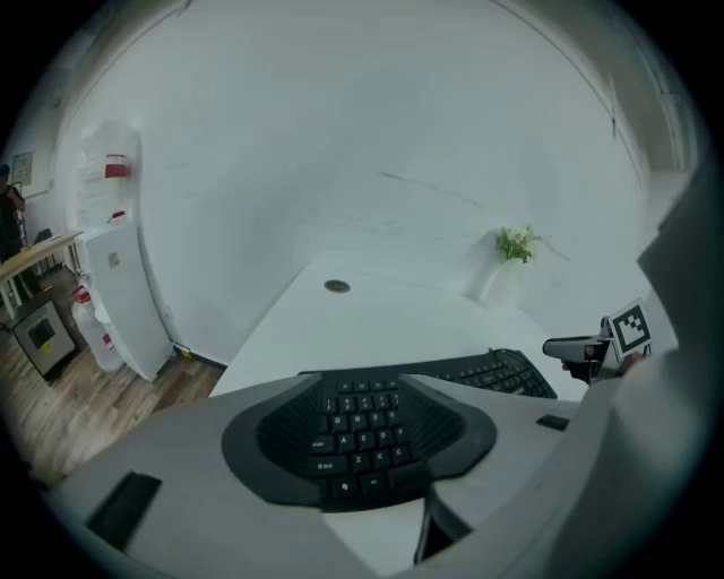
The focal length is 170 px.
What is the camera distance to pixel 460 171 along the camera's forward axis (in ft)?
1.324

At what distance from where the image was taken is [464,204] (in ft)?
1.459

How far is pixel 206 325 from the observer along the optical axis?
0.634m

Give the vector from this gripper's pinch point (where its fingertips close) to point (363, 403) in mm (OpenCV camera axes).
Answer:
(-8, 64, 47)

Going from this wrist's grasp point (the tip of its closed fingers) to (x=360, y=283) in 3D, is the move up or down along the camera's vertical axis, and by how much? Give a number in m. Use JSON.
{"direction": "up", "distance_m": 0.070}

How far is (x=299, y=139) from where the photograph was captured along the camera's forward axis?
36.7 cm

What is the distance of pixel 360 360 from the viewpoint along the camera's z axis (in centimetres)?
24.8

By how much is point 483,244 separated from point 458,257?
0.103m

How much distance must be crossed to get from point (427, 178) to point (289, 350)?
53.1cm

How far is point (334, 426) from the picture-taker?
0.431 ft

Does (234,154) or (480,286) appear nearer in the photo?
(234,154)

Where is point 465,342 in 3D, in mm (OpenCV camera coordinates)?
(230, 120, 344)

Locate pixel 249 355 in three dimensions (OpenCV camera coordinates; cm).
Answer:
(-15.5, 9.1, 19.9)

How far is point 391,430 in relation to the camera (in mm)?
135

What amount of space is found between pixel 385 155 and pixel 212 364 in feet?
4.556

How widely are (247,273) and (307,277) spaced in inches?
11.06

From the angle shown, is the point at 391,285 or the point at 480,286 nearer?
the point at 391,285

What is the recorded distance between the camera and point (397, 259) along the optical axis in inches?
20.44

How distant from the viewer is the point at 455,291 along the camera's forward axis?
1.878 ft

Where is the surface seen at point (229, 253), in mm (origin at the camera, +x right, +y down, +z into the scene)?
(-472, -125, 502)

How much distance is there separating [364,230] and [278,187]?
285 mm

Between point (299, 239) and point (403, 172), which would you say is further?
point (299, 239)

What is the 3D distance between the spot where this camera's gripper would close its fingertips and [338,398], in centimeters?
8.4

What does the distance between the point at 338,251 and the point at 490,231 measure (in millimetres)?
505

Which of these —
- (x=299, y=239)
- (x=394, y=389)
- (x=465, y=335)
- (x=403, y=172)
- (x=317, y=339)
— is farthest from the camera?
(x=299, y=239)

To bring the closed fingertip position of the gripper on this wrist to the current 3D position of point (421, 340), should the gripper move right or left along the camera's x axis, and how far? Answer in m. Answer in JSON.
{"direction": "right", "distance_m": 0.105}

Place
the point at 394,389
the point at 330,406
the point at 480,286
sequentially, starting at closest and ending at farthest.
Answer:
1. the point at 330,406
2. the point at 394,389
3. the point at 480,286
